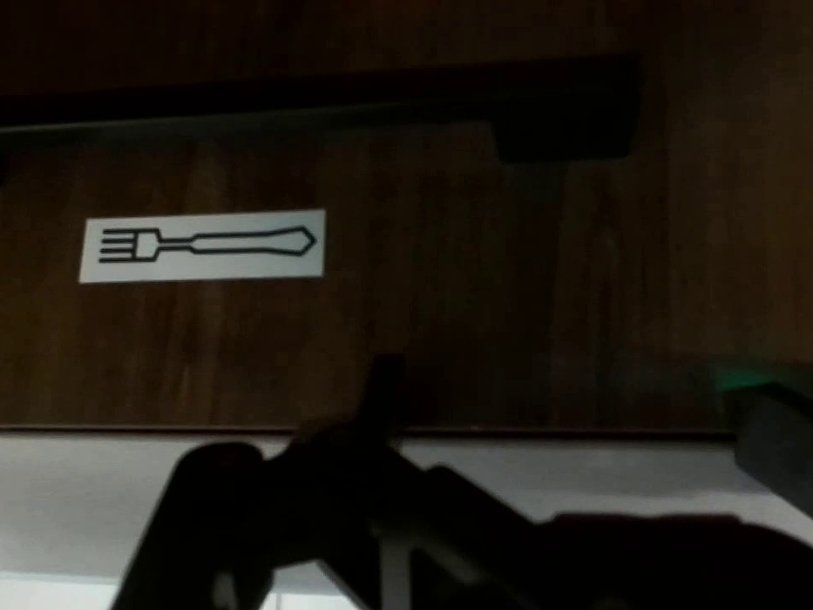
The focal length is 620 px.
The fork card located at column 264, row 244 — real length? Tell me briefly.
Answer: The estimated length of the fork card located at column 264, row 244 is 71 millimeters.
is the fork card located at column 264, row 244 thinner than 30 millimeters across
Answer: yes
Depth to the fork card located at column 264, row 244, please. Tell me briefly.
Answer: Measured from the camera, the fork card located at column 264, row 244 is 171 millimeters away.
